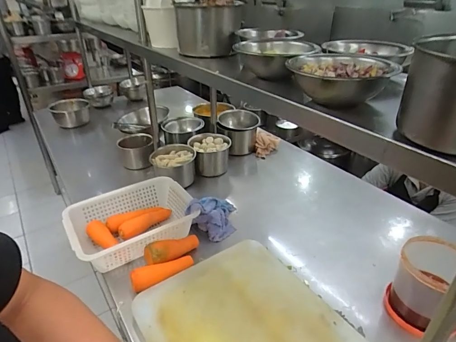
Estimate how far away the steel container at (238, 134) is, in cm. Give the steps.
Endpoints: (238, 109), (238, 155)
True span ≈ 19.5 cm
Span in the image = 155 - 109 = 46 px
Focal length ≈ 320 px
Depth = focal length * true span / span in the image = 320 * 19.5 / 46 = 135.7 cm
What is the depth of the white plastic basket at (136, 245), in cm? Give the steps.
Endpoints: (70, 246), (191, 197)
True span ≈ 35.0 cm
Span in the image = sqrt((191 - 70)^2 + (246 - 197)^2) = 131 px
Depth = focal length * true span / span in the image = 320 * 35.0 / 131 = 85.5 cm
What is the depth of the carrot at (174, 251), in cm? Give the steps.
Endpoints: (143, 254), (198, 243)
True span ≈ 14.0 cm
Span in the image = sqrt((198 - 143)^2 + (254 - 243)^2) = 56 px
Depth = focal length * true span / span in the image = 320 * 14.0 / 56 = 80.0 cm
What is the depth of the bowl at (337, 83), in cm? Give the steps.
Endpoints: (285, 65), (401, 72)
True span ≈ 17.3 cm
Span in the image = sqrt((401 - 285)^2 + (72 - 65)^2) = 116 px
Depth = focal length * true span / span in the image = 320 * 17.3 / 116 = 47.7 cm
